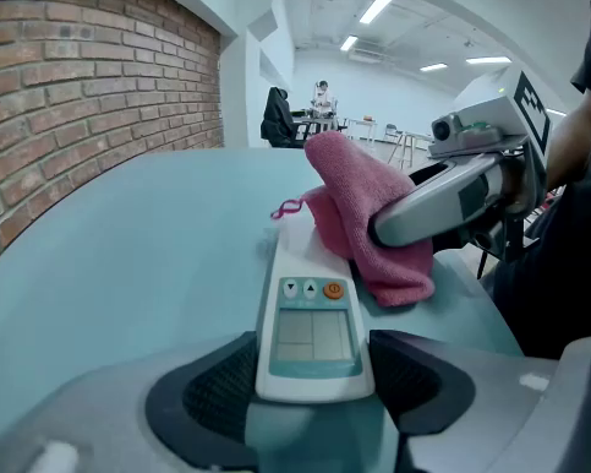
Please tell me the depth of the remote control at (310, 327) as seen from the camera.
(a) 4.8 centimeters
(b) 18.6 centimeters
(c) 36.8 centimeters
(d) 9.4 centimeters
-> (d)
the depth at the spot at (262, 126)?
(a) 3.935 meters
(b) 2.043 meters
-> (b)
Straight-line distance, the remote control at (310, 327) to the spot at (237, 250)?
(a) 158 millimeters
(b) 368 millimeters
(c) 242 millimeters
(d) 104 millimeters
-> (d)
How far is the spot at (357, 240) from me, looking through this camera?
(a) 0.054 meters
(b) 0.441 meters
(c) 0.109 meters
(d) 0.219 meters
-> (c)
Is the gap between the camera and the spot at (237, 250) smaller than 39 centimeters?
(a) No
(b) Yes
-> (b)
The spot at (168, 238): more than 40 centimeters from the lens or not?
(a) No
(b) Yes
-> (a)
